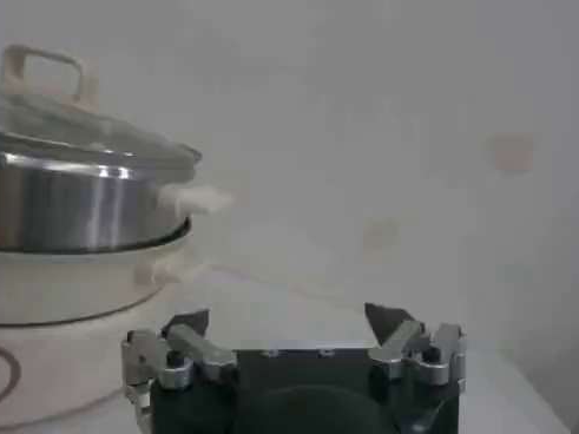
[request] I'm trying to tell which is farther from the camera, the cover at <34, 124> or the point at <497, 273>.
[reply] point at <497, 273>
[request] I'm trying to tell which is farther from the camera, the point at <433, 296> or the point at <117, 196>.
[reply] point at <433, 296>
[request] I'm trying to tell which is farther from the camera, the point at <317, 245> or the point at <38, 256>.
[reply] point at <317, 245>
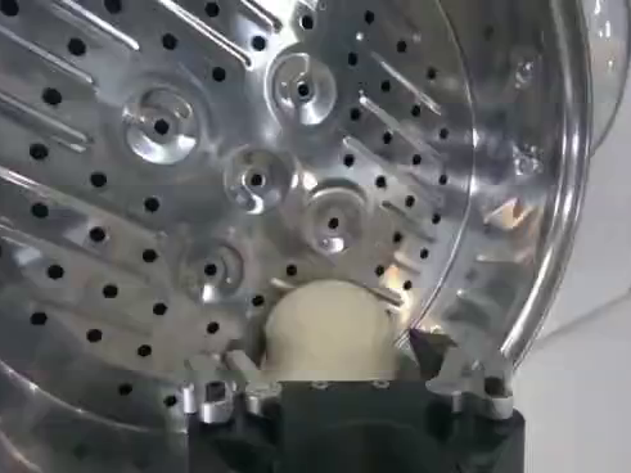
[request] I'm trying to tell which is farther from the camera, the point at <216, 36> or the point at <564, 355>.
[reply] point at <564, 355>
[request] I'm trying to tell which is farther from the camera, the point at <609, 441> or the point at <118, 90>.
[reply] point at <609, 441>
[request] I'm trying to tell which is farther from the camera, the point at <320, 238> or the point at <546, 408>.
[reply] point at <546, 408>
